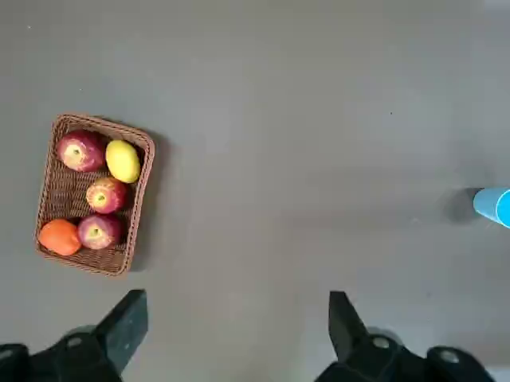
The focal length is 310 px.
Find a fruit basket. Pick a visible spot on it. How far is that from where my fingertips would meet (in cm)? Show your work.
Where the fingertips would meet: pixel (240, 295), depth: about 15.6 cm
Fruit basket: pixel (62, 200), depth: about 61.7 cm
Forward = object depth - fingertip depth = 61.7 - 15.6 = 46.1 cm
Right of the fingertips: about -38.2 cm
Down from the fingertips: about -3.9 cm
Total distance = sqrt(forward^2 + right^2 + down^2) = sqrt(46.1^2 + (-38.2)^2 + (-3.9)^2) = 60.0 cm
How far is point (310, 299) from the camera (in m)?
0.669
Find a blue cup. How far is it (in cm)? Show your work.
Position in the image: (491, 202)
Opposite edges: (491, 188), (491, 220)
Size in the image = 220 - 188 = 32 px
Actual size: about 6.2 cm
Depth = focal length * actual size / size in the image = 310 * 6.2 / 32 = 60.1 cm
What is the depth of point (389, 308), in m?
0.671
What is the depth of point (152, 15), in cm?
58.1
